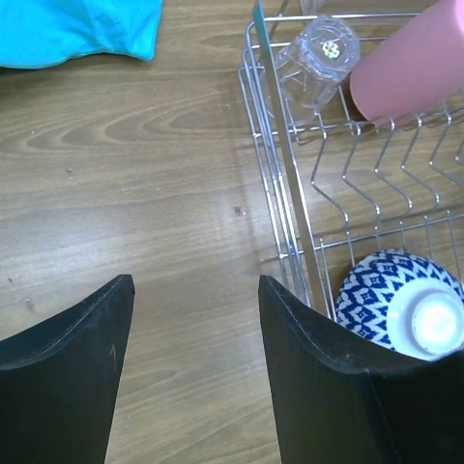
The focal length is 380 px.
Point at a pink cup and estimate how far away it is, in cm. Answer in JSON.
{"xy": [454, 39], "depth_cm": 27.1}
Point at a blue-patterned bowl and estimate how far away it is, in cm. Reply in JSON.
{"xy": [403, 302], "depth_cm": 29.7}
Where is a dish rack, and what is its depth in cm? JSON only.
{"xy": [426, 188], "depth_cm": 40.9}
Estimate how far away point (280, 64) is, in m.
0.312
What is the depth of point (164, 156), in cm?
33.8
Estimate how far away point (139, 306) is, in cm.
31.9
